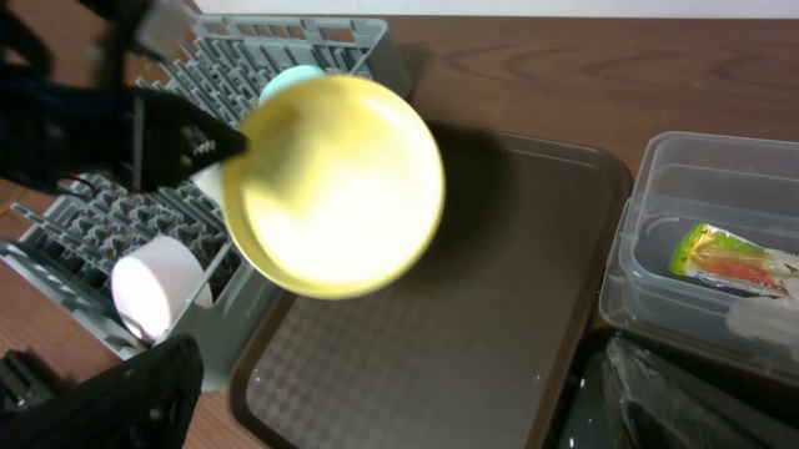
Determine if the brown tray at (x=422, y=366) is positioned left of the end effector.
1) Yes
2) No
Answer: 2
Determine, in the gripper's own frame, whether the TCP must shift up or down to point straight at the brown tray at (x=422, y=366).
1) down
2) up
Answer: 1
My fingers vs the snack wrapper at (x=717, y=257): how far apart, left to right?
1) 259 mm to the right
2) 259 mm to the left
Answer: 1
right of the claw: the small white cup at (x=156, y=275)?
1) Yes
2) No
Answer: 2
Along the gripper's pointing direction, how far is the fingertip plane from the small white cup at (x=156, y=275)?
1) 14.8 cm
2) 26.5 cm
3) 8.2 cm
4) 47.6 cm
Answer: 2
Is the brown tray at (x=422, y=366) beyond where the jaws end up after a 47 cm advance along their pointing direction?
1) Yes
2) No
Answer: 2
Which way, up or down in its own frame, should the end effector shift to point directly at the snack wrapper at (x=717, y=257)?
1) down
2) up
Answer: 1
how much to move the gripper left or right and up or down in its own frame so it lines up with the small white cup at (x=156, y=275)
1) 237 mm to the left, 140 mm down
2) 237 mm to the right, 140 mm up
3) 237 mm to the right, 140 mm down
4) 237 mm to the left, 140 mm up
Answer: 1
